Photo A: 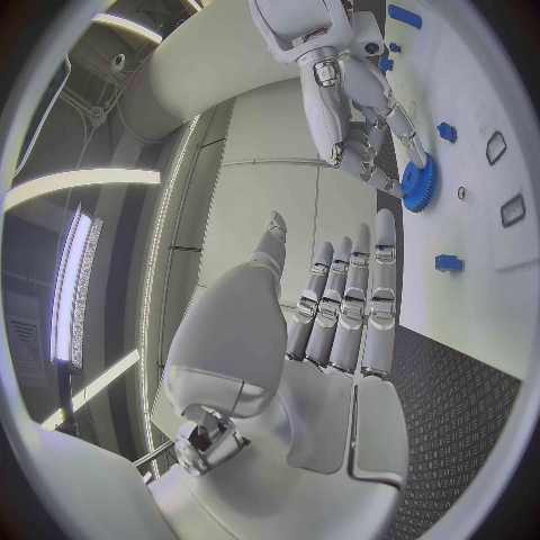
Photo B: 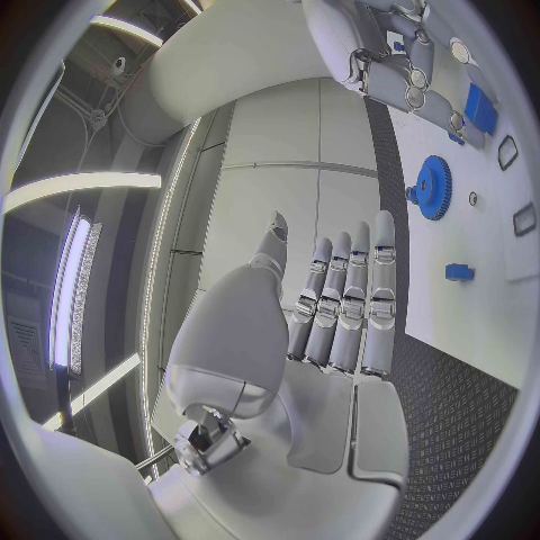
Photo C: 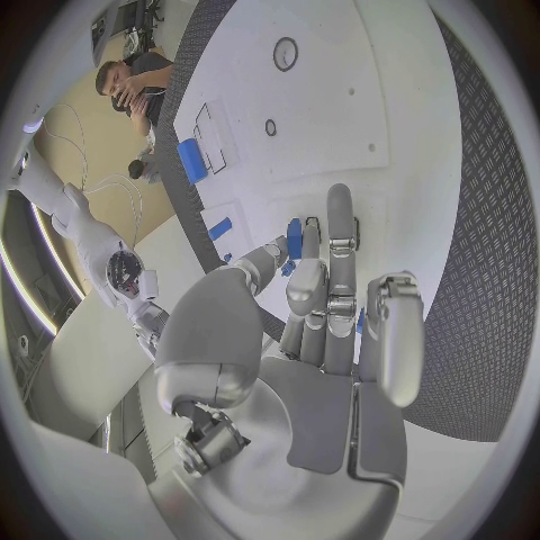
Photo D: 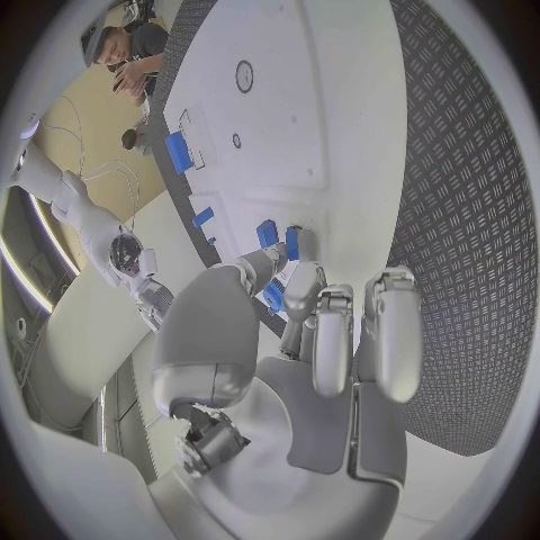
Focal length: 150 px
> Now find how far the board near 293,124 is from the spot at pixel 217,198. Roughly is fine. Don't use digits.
One hundred seventy-one millimetres
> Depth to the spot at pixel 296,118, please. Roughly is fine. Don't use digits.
Eighty millimetres
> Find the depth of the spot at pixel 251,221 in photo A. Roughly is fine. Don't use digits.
Nine hundred seventy-one millimetres
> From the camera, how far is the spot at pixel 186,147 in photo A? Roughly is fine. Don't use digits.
One thousand three hundred nine millimetres
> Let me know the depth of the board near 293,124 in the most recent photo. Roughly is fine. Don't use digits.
Eighty-four millimetres
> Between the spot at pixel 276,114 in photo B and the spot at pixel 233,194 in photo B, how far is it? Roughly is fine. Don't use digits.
Six hundred eighteen millimetres
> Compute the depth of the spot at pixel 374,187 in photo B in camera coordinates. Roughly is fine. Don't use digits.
Seven hundred sixty-nine millimetres
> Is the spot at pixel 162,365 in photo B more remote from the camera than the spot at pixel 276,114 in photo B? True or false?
True
